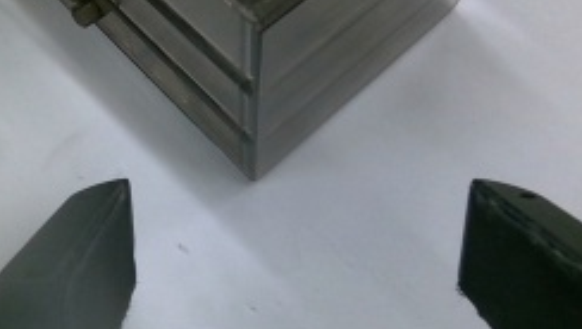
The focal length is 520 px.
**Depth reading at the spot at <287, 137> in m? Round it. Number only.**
0.20

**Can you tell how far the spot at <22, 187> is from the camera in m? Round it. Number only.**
0.21

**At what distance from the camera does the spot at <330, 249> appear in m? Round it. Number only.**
0.21

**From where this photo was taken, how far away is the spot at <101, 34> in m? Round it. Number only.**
0.24

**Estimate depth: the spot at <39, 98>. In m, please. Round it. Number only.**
0.23

